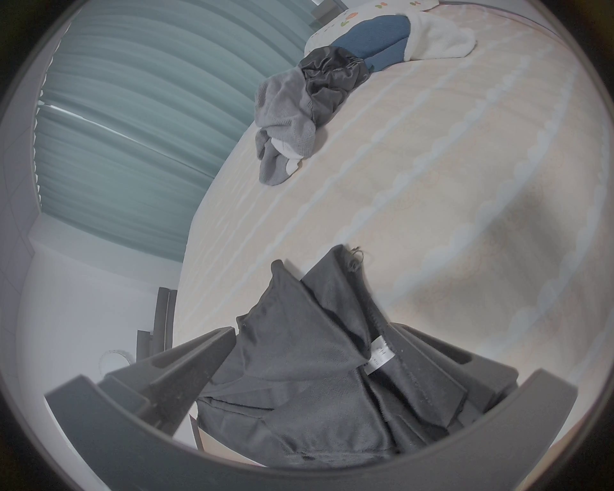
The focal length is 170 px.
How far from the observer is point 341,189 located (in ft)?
0.645

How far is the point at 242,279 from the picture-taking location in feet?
0.998

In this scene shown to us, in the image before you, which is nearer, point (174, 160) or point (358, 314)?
point (358, 314)

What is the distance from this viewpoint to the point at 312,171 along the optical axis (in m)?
0.249

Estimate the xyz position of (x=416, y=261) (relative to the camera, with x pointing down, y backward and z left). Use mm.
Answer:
(13, -119, -88)

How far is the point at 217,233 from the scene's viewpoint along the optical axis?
1.728ft

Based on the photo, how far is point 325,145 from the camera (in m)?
0.248

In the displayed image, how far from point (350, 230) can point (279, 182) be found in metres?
0.194

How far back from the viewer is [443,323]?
0.300 feet

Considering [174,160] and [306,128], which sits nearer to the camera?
[306,128]

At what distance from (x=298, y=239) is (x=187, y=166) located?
1707mm

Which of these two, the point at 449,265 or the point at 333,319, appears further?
the point at 333,319

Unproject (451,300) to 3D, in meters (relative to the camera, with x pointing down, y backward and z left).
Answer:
(0.039, -0.093, -0.104)

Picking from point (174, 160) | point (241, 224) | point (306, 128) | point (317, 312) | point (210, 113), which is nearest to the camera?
point (317, 312)

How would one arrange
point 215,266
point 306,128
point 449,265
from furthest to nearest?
point 215,266
point 306,128
point 449,265

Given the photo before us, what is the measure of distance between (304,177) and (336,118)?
0.135 metres

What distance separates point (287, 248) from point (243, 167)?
0.513 meters

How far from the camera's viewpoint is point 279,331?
19.3 cm

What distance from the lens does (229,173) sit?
0.767 metres

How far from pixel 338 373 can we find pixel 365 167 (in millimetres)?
221

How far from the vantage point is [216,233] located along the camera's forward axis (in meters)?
0.544

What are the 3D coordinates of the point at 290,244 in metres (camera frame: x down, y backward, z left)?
(-0.003, -0.233, 0.023)

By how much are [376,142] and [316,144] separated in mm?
125
